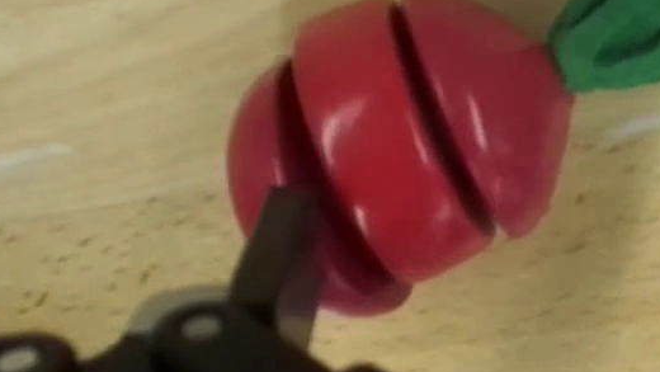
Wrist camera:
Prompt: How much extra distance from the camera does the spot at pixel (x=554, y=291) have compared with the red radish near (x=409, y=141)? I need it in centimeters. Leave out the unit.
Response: 5.0

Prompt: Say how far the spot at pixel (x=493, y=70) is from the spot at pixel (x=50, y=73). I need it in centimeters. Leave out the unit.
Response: 9.7

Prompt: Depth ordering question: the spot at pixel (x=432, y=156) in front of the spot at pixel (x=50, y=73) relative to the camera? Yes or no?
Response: yes

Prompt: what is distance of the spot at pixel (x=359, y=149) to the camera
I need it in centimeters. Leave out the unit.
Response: 15.4

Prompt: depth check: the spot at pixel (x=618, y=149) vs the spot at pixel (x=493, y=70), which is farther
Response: spot at pixel (x=618, y=149)

